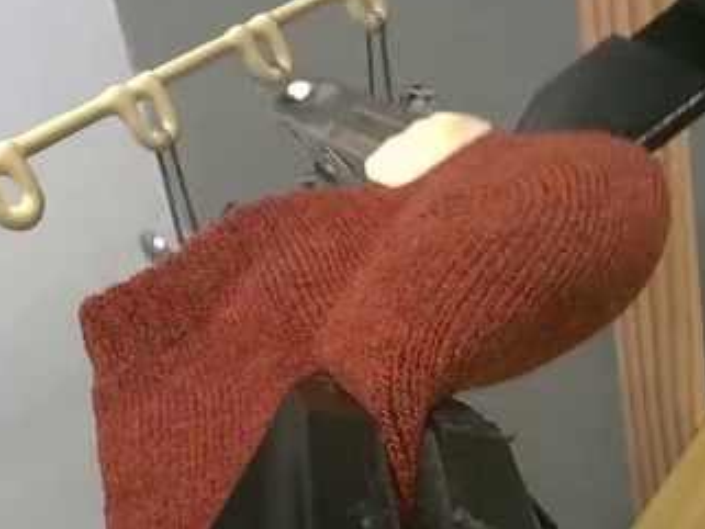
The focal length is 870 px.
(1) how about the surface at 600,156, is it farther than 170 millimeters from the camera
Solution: No.
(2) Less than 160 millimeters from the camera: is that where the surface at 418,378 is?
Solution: Yes.
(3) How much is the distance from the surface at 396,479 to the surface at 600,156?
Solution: 49 millimeters.
